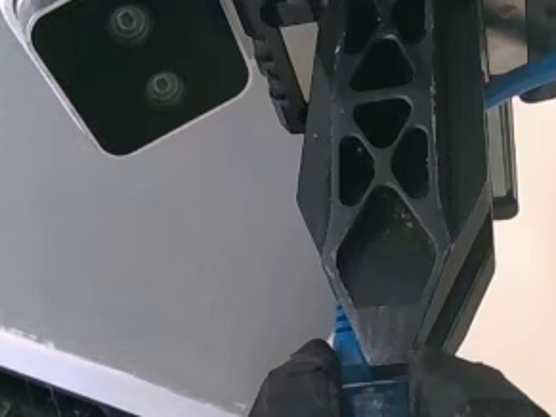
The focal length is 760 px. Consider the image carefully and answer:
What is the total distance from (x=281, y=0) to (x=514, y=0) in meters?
0.042

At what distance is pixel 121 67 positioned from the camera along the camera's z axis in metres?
0.168

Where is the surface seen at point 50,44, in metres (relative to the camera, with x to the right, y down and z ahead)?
(-0.046, -0.033, 0.160)

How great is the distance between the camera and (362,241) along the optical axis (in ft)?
0.363

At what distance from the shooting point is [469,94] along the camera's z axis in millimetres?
118

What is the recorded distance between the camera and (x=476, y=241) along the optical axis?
4.41 inches

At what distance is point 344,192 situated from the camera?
116 millimetres

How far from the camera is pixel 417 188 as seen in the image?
4.37 inches

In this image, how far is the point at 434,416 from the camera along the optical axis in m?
0.076

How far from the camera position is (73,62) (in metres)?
0.164

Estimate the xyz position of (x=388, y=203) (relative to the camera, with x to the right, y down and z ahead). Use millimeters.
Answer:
(17, 0, 113)

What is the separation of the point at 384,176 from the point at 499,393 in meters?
0.044

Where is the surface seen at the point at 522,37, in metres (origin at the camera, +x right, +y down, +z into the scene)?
(0.046, -0.032, 0.143)

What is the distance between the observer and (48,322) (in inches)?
31.06
